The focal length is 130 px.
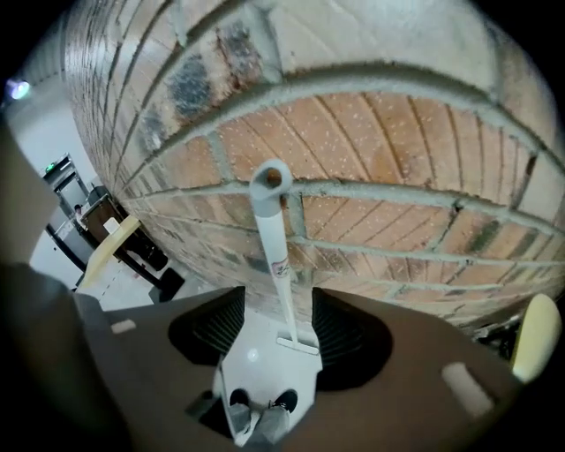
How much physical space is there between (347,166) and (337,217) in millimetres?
41

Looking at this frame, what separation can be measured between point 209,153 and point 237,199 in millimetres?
50

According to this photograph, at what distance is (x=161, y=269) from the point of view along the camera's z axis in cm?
127.2

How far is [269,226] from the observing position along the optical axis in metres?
0.11

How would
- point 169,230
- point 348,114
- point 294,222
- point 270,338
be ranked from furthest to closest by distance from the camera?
point 270,338, point 169,230, point 294,222, point 348,114

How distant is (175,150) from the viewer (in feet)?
0.36

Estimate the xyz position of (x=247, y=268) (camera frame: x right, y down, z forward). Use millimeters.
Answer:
(-72, 94, 265)

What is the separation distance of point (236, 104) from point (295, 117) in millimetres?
39

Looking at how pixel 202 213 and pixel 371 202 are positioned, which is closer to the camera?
pixel 371 202

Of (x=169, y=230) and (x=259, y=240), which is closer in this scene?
(x=259, y=240)

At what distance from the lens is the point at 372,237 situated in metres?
0.10

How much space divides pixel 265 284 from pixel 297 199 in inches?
10.27

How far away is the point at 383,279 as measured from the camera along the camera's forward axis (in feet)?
0.42

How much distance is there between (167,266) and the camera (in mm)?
1284

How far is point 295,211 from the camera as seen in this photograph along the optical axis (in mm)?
110

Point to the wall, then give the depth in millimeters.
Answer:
(397,151), 52 millimeters

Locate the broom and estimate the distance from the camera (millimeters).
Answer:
(269, 222), 101 millimeters

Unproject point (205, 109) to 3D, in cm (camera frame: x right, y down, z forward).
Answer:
(-5.5, -8.2, 7.0)

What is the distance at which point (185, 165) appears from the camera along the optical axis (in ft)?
0.39
